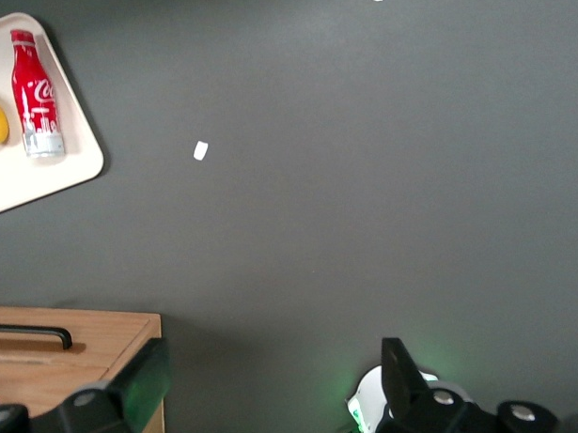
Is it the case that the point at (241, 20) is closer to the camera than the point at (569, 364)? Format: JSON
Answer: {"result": true}
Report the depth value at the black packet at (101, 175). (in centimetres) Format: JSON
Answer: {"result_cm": null}
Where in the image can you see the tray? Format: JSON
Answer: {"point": [78, 164]}
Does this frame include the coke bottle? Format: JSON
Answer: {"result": true}
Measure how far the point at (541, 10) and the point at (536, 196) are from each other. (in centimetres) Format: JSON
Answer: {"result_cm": 31.2}
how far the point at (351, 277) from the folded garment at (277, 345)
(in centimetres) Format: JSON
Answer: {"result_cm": null}
